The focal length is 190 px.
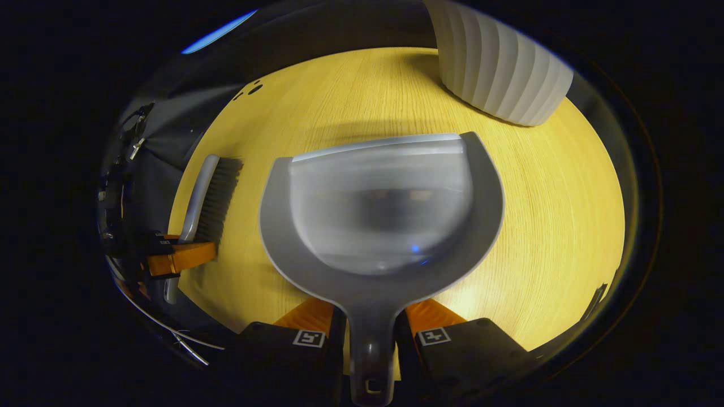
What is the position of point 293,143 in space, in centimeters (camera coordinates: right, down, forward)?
(-10.0, -10.5, 23.2)

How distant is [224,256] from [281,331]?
0.704 feet

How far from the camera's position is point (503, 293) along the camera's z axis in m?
0.129

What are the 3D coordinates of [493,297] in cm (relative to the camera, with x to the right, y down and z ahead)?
(13.7, 10.7, 13.0)

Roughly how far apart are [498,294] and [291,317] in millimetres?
195

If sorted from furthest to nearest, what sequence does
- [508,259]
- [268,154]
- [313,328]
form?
[268,154] → [508,259] → [313,328]

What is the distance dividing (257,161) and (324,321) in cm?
26.0

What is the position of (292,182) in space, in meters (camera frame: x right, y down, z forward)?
(-0.074, -0.031, 0.178)

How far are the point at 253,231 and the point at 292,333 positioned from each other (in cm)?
18.1

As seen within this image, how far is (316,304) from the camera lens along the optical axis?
0.343 feet

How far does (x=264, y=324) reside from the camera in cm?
6.4

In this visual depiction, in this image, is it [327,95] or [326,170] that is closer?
[326,170]

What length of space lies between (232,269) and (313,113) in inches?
11.59

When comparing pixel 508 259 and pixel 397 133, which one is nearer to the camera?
pixel 508 259

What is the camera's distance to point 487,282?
0.452 feet

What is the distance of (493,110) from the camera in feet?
0.547

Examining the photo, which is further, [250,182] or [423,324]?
[250,182]

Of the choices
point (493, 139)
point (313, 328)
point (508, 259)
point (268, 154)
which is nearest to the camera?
point (313, 328)

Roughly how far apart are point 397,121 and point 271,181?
0.182 meters

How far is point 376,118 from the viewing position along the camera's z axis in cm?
22.1

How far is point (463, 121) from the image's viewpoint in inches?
8.39

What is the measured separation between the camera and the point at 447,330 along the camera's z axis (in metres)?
0.062

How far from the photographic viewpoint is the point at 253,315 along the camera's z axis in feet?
0.555
